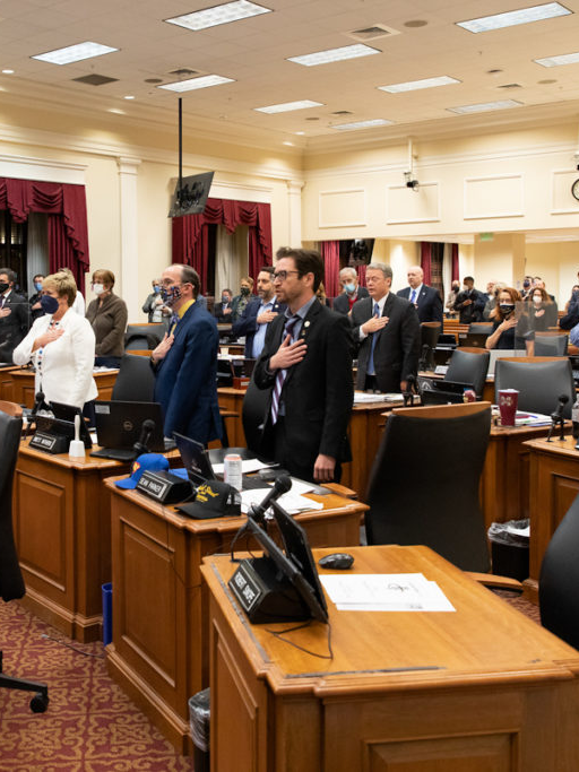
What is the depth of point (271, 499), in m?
2.141
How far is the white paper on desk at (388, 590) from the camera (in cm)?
198.5
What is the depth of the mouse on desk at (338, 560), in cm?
218.6
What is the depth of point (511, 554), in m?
4.527
